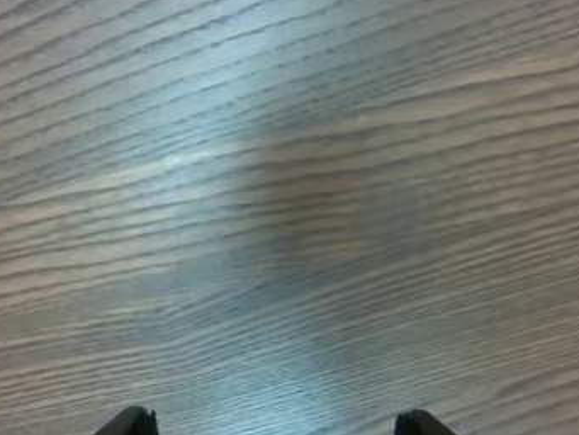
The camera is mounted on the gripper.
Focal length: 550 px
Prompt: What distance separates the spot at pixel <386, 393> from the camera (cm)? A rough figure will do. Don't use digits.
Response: thirty centimetres

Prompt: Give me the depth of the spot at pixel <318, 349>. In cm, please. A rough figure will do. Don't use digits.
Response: twenty-nine centimetres

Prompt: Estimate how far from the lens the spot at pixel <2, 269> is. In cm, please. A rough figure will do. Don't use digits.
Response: twenty-seven centimetres

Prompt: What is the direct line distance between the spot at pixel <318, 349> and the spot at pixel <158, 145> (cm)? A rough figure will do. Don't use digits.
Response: thirteen centimetres

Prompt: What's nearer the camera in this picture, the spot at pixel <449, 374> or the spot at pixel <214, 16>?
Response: the spot at pixel <214, 16>

